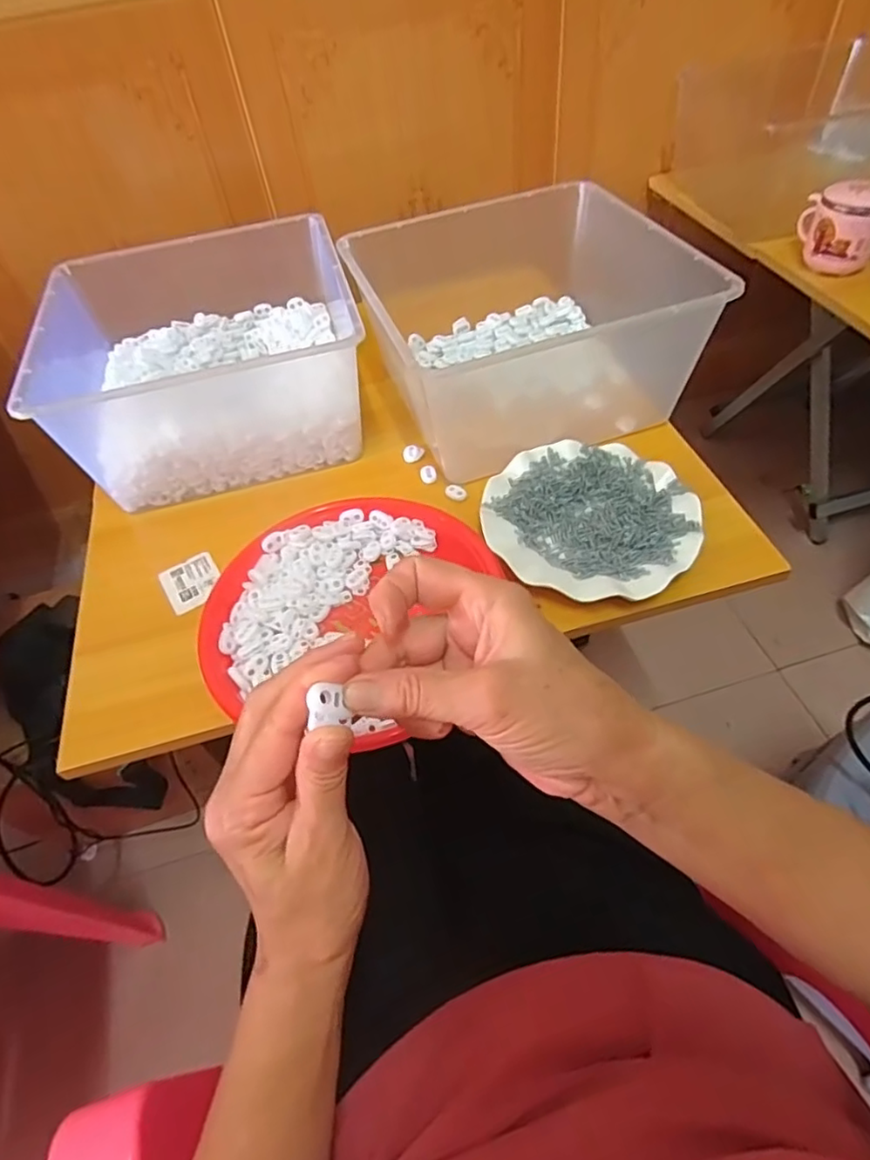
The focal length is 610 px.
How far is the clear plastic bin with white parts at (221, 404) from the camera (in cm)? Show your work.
Edges: (6, 406), (364, 334)
Physical size ≈ 39.6 cm
Size in pixels = √((364 - 6)² + (406 - 334)²) = 365 px
Distance from the camera = focal length · physical size / size in pixels = 610 · 39.6 / 365 = 66.2 cm
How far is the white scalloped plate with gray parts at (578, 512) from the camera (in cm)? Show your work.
Edges: (480, 522), (703, 522)
Physical size ≈ 20.0 cm
Size in pixels = 703 - 480 = 223 px
Distance from the camera = focal length · physical size / size in pixels = 610 · 20.0 / 223 = 54.7 cm
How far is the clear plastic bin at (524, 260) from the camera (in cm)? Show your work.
Edges: (392, 381), (739, 278)
Physical size ≈ 37.0 cm
Size in pixels = √((739 - 392)² + (381 - 278)²) = 362 px
Distance from the camera = focal length · physical size / size in pixels = 610 · 37.0 / 362 = 62.3 cm
